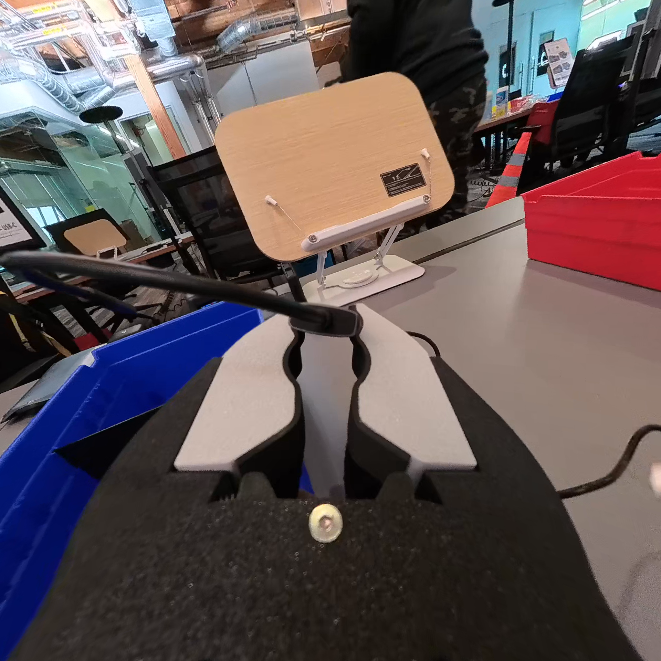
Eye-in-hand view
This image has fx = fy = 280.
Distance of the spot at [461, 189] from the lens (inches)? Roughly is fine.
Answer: 45 in.
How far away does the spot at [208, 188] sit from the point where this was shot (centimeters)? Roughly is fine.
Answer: 139 cm.
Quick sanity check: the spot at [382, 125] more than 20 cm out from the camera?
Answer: Yes.
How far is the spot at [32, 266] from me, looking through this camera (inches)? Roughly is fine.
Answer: 3 in.
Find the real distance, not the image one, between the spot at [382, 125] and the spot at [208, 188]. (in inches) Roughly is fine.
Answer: 49 in.
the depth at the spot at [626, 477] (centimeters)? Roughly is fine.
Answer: 18 cm.
